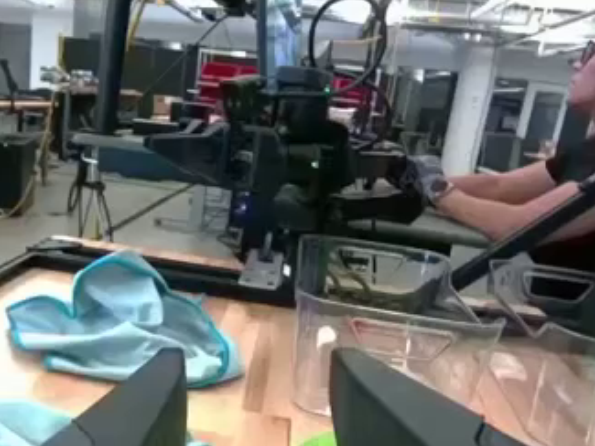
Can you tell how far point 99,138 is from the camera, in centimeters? Approximately 113.5 cm
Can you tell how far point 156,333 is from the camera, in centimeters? Approximately 54.8 cm
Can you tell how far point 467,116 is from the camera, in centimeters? Approximately 518.0 cm
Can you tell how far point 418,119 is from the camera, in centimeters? Approximately 497.5 cm
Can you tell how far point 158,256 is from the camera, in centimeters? Approximately 84.4 cm
